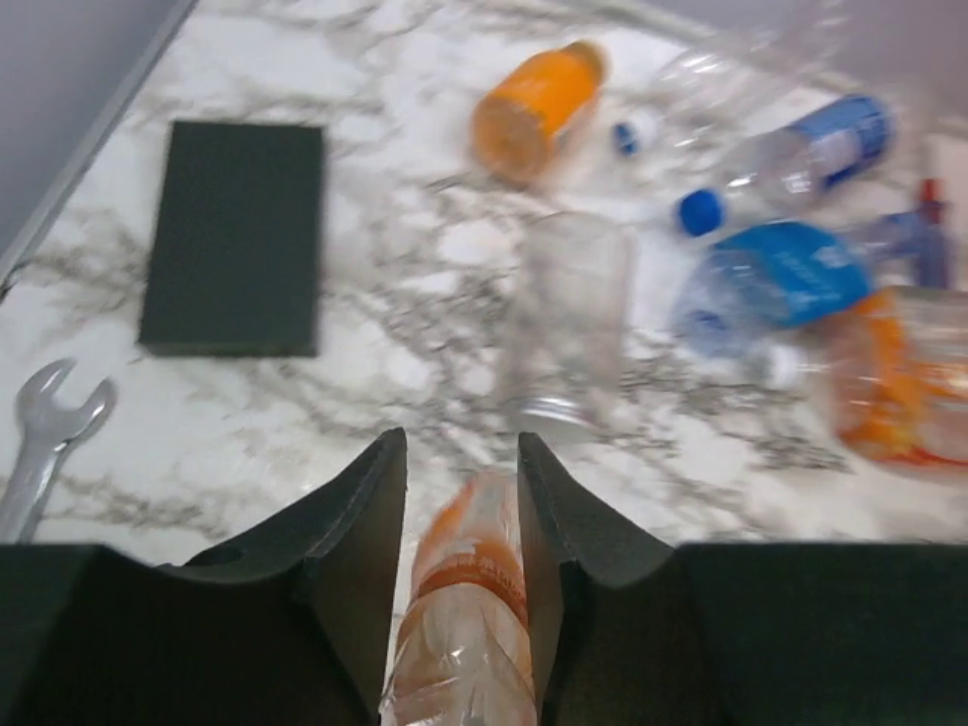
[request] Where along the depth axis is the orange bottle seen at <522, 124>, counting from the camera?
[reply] I'd say 38.2 centimetres.
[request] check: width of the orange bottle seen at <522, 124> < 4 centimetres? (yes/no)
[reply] no
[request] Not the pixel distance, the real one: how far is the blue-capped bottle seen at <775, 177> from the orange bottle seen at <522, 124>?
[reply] Roughly 19.4 centimetres in a straight line.
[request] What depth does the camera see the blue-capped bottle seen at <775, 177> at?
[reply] Looks like 42.9 centimetres.
